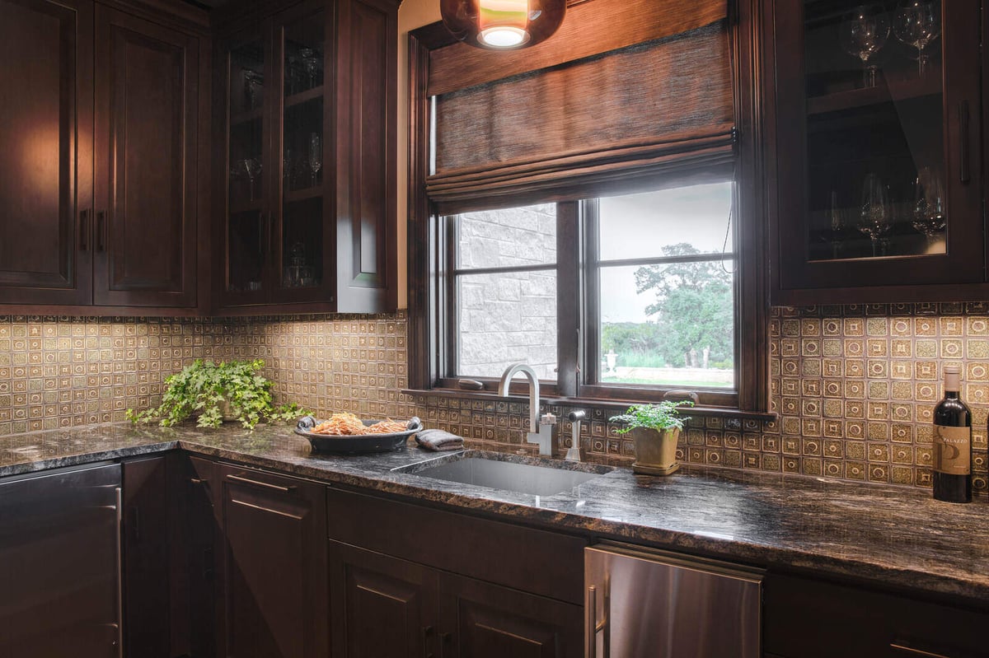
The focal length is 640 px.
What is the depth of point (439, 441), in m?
2.201
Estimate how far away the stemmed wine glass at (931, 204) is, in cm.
135.1
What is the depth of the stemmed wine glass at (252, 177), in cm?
273.8
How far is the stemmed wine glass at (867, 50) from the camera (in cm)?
144.0
